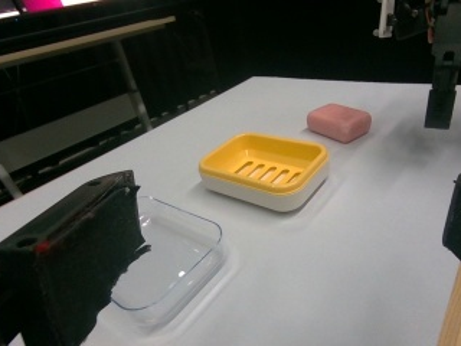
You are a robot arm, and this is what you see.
the slotted yellow soap dish width estimate: 13.6 cm
est. length of the pink soap bar: 8.3 cm
the slotted yellow soap dish distance from lens: 36.4 cm
